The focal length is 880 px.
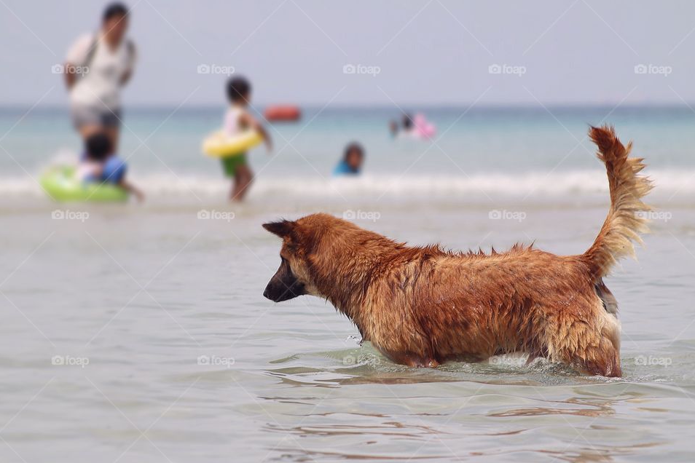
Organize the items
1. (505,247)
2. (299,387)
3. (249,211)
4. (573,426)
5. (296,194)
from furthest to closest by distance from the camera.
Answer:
(296,194) > (249,211) > (505,247) > (299,387) > (573,426)

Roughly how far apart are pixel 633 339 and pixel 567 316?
5.76 feet

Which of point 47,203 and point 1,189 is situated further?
point 1,189

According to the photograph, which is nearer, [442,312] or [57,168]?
[442,312]

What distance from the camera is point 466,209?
15906 mm

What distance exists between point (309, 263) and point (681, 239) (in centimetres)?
673

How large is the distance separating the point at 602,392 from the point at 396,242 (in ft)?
6.65

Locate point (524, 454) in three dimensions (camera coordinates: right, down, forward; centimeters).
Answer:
(91, 115, 454)

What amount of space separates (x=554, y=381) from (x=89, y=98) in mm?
12390

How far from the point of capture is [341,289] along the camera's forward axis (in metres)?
6.81

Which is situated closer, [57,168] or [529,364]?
[529,364]

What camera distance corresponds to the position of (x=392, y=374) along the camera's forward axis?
20.5 ft

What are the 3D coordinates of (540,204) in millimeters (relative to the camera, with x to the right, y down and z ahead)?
(3595, -494, 16437)

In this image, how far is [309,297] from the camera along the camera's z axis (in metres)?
9.49

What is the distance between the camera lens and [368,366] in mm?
6571

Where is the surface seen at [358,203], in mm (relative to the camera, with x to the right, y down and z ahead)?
(217, -540, 17031)

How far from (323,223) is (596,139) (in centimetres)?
217

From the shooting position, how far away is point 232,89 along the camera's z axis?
17.4m

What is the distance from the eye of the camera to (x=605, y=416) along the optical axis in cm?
518

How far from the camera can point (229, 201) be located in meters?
17.7

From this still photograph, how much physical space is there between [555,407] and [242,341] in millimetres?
2960

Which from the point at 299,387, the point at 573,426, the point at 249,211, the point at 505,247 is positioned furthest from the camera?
the point at 249,211

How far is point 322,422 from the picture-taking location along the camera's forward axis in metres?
5.18
